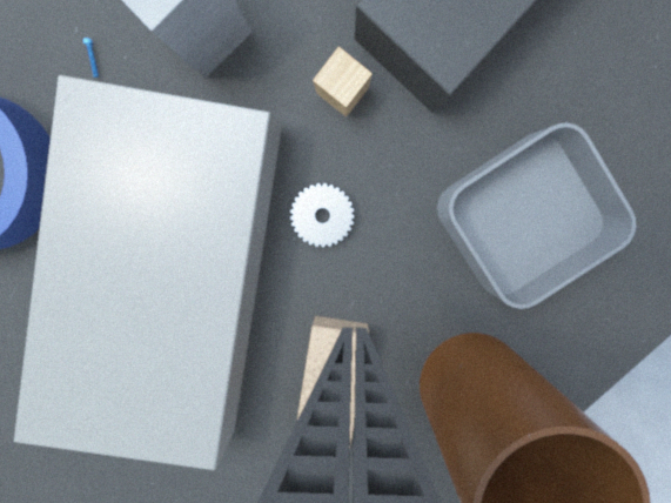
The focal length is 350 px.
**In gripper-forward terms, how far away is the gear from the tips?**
0.095 metres

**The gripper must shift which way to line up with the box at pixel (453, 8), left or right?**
right

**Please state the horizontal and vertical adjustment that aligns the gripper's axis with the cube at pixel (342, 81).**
0.008 metres left; 0.105 metres up

